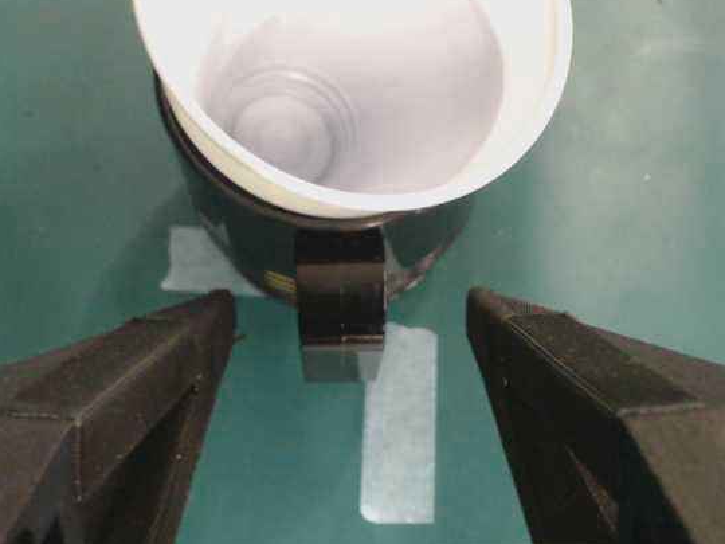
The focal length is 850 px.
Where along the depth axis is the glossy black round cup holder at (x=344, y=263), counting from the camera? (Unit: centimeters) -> 16.2 centimeters
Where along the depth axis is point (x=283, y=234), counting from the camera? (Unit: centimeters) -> 17.0 centimeters
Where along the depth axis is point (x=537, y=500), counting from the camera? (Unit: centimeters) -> 13.2 centimeters
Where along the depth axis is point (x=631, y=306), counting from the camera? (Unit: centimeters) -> 22.7 centimeters
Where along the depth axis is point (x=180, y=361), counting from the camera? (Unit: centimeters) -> 12.2 centimeters
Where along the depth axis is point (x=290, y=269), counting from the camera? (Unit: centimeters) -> 18.6 centimeters
